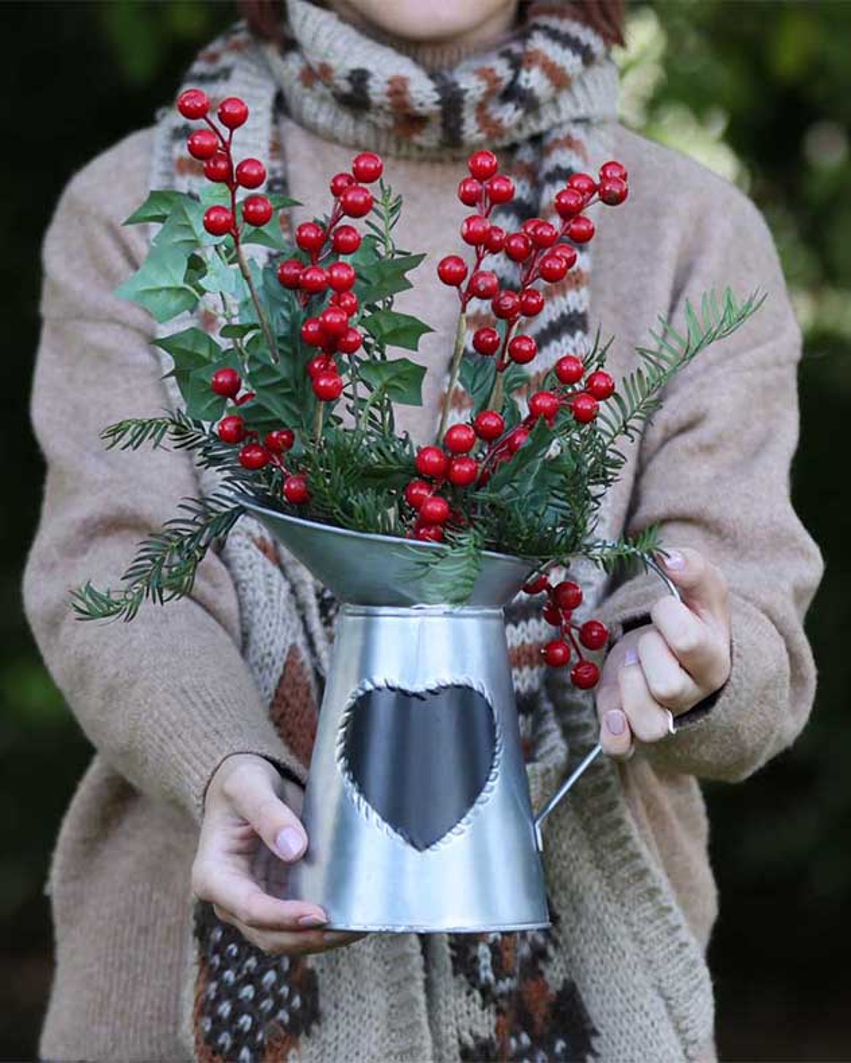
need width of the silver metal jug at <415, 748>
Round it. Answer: Just about 0.2 m.
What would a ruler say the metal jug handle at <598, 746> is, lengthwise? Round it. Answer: Around 0.2 m, longest side.
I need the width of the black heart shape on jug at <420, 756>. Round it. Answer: 0.1 m wide.
